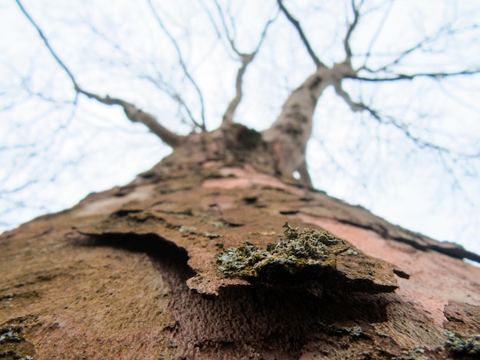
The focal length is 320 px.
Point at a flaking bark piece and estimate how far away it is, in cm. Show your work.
Location: (307, 263)
Edges: (218, 253), (392, 270)
Span in the image = √((392 − 218)² + (270 − 253)²) = 175 px
Real span ≈ 5.5 cm
Depth = focal length × real span ÷ span in the image = 320 × 5.5 ÷ 175 = 10.1 cm
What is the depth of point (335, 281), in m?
0.10
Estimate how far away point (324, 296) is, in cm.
10.0
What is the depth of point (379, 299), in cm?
10.1
